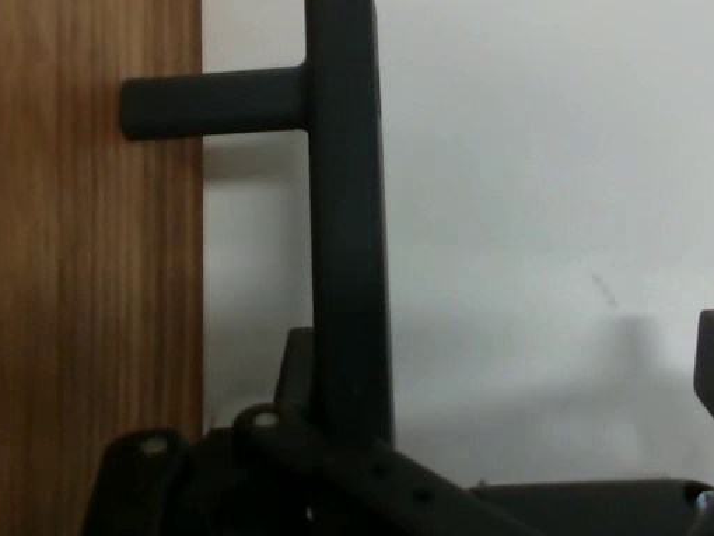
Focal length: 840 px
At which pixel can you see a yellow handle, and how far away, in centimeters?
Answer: I don't see any yellow handle in this image.
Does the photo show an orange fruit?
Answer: No.
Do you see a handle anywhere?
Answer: Yes.
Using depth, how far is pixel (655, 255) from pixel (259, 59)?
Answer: Around 12.9 centimeters.
